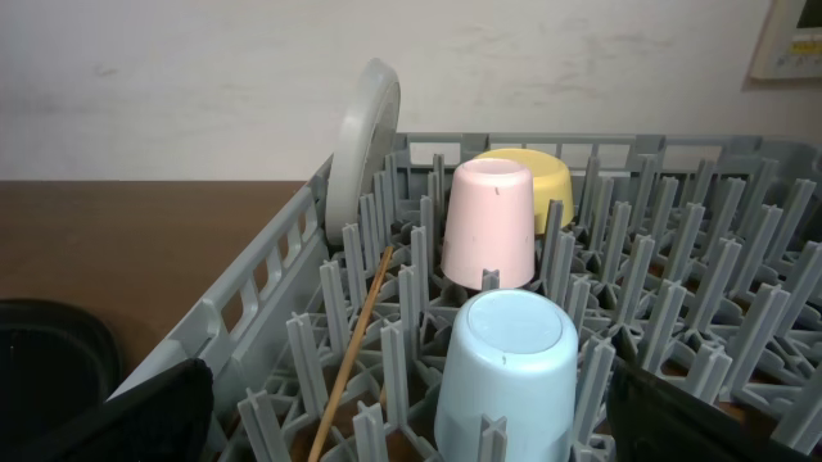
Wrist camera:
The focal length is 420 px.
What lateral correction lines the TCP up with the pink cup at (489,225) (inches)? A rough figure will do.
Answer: Right by 2 inches.
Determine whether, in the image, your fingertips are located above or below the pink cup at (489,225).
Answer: Below.
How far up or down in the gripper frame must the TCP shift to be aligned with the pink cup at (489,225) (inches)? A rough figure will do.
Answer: Down by 2 inches.
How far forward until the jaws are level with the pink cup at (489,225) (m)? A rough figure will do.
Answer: 0.20 metres.
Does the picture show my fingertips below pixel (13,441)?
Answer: No.
